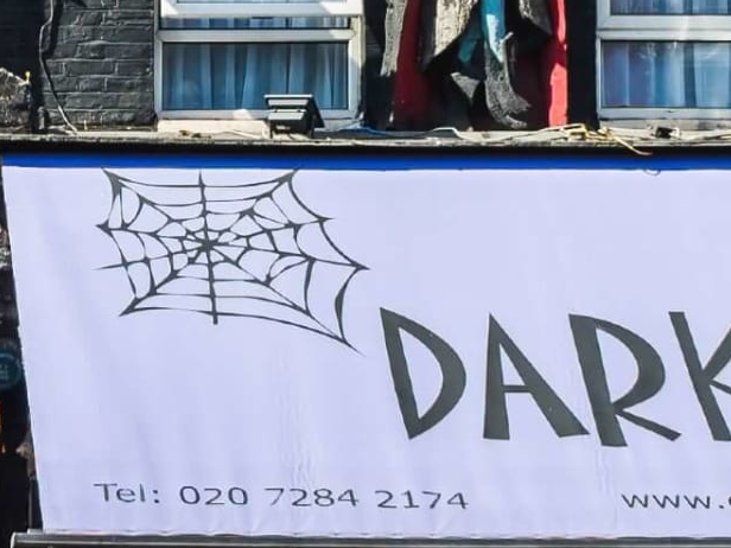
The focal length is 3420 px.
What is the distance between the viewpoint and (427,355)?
13.4 metres

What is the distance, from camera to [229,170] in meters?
14.0

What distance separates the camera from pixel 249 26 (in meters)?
14.5

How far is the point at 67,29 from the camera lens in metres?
14.2

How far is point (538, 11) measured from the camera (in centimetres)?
1430

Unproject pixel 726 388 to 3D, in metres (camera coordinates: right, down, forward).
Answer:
(1.34, 0.43, 13.54)

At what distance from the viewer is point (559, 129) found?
47.4 ft

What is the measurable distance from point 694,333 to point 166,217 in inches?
81.4

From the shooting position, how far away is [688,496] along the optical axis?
512 inches

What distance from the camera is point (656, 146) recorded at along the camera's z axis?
47.3 feet

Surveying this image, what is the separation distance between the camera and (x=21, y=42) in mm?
14184

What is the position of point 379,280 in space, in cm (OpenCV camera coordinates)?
(4, 3, 1366)

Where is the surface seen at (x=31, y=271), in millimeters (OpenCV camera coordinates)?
(-1283, -8, 13330)
